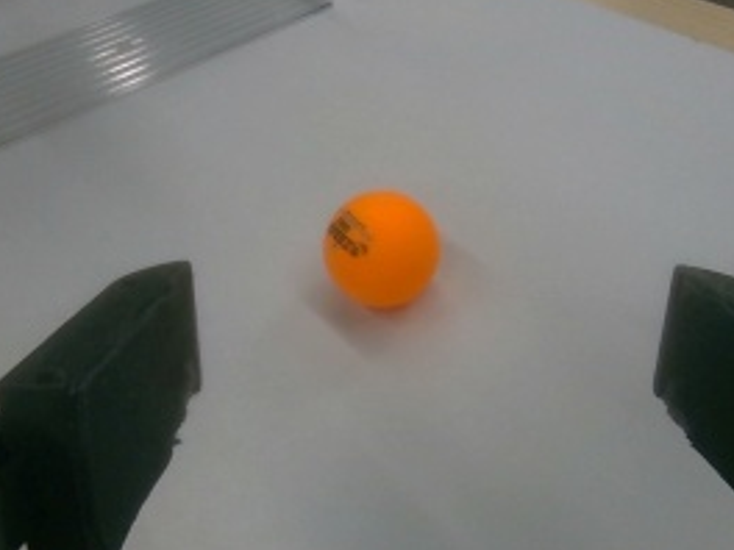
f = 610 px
Measure the straight-line distance from the spot at (557, 523) to the spot at (682, 90). Report lengths in centimeters. Leave out the unit.
23.9
Depth to the spot at (613, 56), please. Report lengths in centimeters. Leave out the unit.
32.7
If you measured from the camera, would the spot at (557, 523) or the spot at (618, 165) be closer?
spot at (557, 523)
